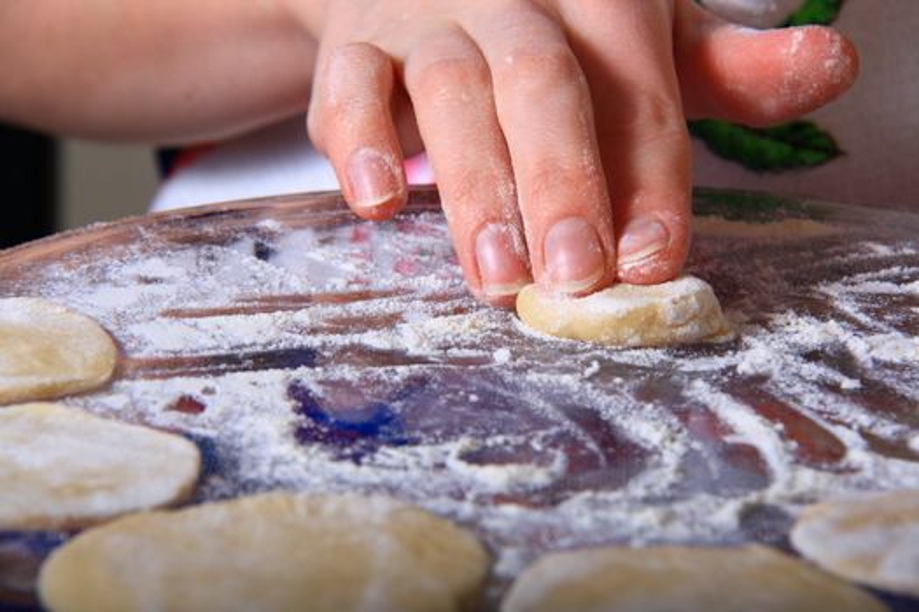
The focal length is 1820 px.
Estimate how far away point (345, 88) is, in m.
0.393
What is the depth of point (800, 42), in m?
0.410
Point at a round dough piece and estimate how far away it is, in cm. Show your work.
Pixel: (629, 313)
Edge pixels: (517, 312), (723, 315)
Apparent size = sqrt((723 - 517)**2 + (315 - 312)**2) = 206 px
Physical size ~ 4.1 cm
Distance = focal length * physical size / apparent size = 1820 * 4.1 / 206 = 36.2 cm
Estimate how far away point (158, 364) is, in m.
0.351
